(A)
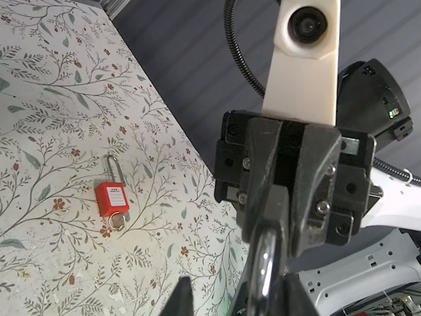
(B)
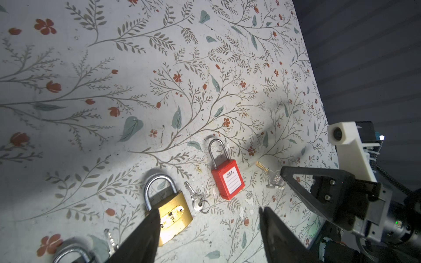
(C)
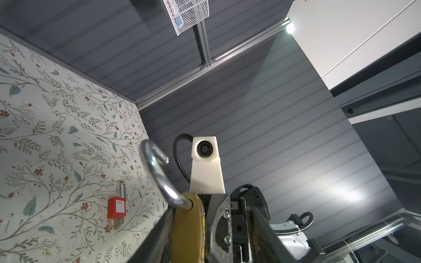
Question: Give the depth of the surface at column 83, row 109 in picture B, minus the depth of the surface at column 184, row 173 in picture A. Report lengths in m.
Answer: -0.53

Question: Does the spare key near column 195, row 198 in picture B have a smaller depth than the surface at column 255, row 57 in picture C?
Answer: Yes.

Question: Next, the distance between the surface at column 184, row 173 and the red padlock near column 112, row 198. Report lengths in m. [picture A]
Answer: 0.24

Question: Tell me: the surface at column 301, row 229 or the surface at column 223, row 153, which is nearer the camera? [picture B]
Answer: surface at column 223, row 153

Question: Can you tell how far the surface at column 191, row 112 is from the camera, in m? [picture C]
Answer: 0.82

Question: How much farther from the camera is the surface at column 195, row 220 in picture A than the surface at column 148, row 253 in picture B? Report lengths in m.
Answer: 0.57

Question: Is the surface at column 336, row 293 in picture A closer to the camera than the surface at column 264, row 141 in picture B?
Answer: No.

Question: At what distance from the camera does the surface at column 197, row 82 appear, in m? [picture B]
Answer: 0.24

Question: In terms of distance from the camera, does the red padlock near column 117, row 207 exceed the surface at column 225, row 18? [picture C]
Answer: No.

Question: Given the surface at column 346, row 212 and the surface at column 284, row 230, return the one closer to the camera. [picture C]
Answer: surface at column 284, row 230

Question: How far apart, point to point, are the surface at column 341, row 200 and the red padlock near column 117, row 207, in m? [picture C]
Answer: 0.91

